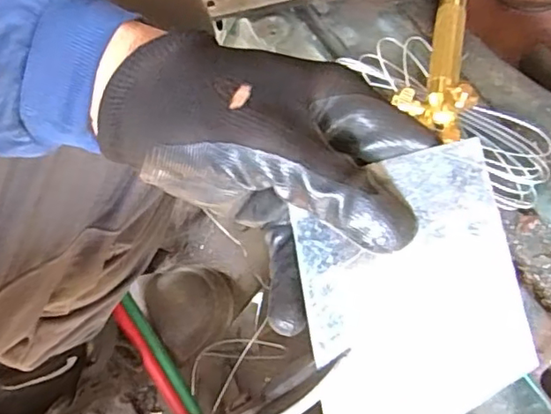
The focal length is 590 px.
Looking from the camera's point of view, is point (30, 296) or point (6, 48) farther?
point (30, 296)

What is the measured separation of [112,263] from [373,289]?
240 millimetres

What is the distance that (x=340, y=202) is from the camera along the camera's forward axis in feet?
0.750

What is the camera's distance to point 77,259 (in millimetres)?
406

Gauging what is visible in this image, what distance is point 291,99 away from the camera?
23.5cm

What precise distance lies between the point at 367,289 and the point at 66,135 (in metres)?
0.158

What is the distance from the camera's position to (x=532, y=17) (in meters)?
0.765

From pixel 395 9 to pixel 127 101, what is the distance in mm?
430

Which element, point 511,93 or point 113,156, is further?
point 511,93

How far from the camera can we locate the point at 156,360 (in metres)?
0.628

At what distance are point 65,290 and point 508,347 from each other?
0.310 metres

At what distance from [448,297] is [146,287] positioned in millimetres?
495

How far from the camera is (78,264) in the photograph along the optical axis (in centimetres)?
40.8

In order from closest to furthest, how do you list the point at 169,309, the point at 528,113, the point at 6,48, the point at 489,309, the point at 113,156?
1. the point at 489,309
2. the point at 6,48
3. the point at 113,156
4. the point at 528,113
5. the point at 169,309

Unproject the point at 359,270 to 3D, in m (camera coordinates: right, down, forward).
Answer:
(0.036, 0.027, 0.252)

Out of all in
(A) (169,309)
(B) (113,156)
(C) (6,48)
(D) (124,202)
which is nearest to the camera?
(C) (6,48)

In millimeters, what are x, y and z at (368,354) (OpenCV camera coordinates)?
(38, 61, 245)

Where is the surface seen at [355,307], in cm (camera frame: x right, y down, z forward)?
(3.4, 4.3, 25.1)

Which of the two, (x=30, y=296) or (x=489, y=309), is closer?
(x=489, y=309)

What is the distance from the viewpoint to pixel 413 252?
0.241 m

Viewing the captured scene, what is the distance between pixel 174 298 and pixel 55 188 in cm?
32.0

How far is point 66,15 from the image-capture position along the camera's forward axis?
0.257 metres

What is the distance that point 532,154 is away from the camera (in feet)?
1.714
